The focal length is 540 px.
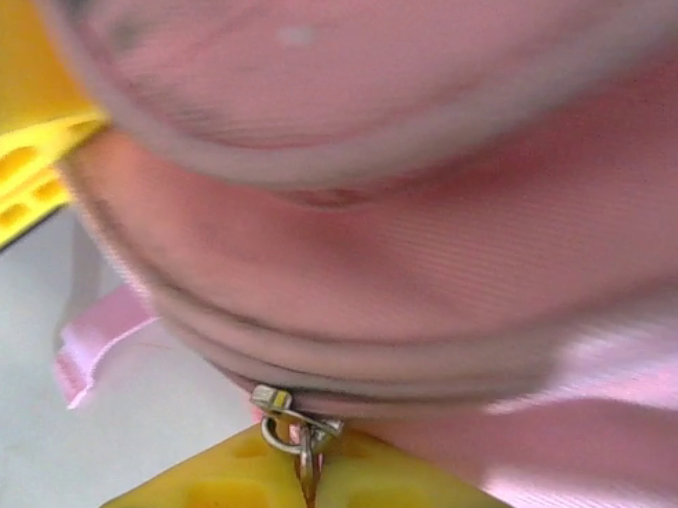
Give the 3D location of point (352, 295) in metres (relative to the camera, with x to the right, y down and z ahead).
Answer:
(0.002, 0.006, 0.078)

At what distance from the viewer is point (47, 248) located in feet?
0.868

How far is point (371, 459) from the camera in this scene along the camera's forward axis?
3.07 inches

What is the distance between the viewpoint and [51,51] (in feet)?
0.318

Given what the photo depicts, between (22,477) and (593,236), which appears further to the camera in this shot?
(22,477)

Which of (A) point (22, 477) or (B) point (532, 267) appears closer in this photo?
(B) point (532, 267)

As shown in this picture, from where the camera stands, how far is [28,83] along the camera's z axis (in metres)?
0.093

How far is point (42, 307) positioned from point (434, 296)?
0.810 feet

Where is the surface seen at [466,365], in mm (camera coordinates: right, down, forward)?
(17, 15, 71)

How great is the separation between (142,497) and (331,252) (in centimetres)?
4.2

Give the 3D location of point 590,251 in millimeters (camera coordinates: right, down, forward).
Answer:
(32, 0, 70)

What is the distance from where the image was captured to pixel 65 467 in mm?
239

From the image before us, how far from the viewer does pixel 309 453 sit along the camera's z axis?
0.078 m

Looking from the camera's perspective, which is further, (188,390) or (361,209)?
(188,390)

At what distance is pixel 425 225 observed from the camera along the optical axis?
77 mm

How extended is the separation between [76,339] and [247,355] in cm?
19.4

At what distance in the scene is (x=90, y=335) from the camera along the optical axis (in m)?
0.240

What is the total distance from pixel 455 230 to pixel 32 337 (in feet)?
0.836

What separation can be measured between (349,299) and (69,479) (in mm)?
224

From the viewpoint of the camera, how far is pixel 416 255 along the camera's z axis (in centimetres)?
7.7

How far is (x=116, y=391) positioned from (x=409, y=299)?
0.649 ft
